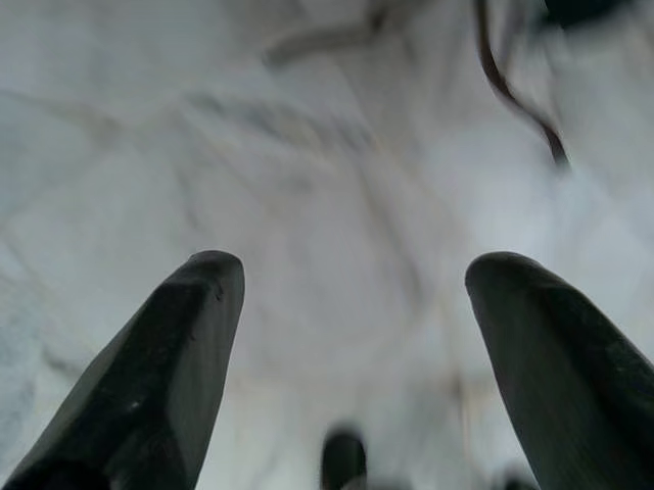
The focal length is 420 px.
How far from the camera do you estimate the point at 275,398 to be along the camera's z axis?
65.8 cm

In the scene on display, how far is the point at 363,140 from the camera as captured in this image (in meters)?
0.829

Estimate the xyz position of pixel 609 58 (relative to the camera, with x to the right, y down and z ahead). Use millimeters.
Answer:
(617, -406, 924)

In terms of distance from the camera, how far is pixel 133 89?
85.6cm

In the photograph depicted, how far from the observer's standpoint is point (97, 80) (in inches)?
33.90

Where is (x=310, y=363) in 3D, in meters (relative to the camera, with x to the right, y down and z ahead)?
(-0.035, 0.199, 0.676)

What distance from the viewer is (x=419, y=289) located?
0.724 m

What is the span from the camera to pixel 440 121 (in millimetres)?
852

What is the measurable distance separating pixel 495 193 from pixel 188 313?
83.1 centimetres

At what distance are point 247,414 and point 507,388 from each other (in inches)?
25.05

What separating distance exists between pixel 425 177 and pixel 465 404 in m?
0.417

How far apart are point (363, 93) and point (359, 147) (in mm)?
125

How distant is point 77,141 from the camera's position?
2.761 feet

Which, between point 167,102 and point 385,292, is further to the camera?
point 167,102

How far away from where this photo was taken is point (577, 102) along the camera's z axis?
2.935ft

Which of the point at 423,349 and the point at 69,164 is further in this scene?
the point at 69,164

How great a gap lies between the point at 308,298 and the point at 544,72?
0.711 metres

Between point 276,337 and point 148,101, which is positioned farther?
point 148,101

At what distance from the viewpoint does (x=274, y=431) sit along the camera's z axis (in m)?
0.644

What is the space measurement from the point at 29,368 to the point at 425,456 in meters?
0.651

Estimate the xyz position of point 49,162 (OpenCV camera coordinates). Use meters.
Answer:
(-0.571, -0.158, 0.837)
